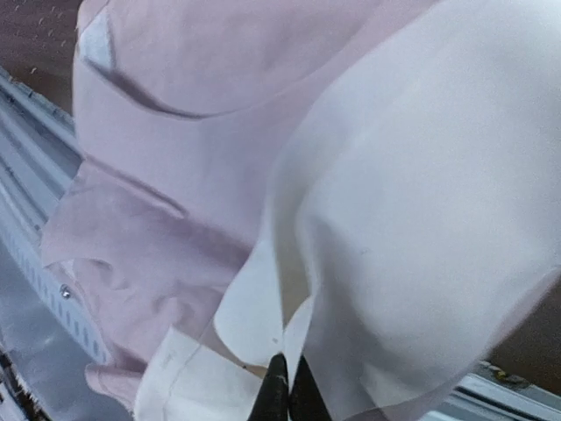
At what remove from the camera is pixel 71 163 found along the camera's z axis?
13.8 cm

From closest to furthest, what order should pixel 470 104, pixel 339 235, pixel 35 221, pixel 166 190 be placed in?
pixel 470 104, pixel 339 235, pixel 166 190, pixel 35 221

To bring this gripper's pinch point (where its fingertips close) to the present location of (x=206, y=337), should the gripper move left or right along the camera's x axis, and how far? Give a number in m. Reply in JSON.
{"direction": "left", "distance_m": 0.036}

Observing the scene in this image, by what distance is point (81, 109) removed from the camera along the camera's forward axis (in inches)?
4.94

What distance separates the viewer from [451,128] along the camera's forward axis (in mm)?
74

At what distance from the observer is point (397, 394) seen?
3.75 inches

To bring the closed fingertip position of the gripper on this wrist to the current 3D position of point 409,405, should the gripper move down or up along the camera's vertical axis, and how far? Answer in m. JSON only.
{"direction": "down", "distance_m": 0.025}

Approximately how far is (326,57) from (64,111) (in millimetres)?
148

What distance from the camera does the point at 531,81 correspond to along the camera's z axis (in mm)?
61

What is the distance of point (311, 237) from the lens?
0.312ft

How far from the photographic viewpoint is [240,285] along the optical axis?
0.108m

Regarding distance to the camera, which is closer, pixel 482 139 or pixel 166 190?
pixel 482 139

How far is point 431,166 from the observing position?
78mm

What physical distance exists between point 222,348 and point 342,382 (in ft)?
0.177

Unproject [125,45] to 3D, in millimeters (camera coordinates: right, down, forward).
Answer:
(-72, -74, 108)

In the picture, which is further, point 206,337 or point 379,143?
point 206,337

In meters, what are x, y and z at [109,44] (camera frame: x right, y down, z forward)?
(-0.084, -0.079, 0.111)

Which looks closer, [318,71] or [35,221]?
[318,71]

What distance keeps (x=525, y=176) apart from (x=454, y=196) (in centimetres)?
2.5

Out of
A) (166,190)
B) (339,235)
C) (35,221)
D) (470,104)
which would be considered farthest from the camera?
(35,221)

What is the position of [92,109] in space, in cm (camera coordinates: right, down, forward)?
(-9.6, -5.0, 12.2)

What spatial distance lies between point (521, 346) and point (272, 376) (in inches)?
3.60

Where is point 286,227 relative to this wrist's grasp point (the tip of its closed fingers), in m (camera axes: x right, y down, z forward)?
(-0.001, -0.048, 0.006)

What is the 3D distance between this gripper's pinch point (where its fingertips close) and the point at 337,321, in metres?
0.023

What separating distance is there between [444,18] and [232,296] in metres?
0.121

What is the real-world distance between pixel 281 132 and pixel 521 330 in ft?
0.363

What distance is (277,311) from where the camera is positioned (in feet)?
0.336
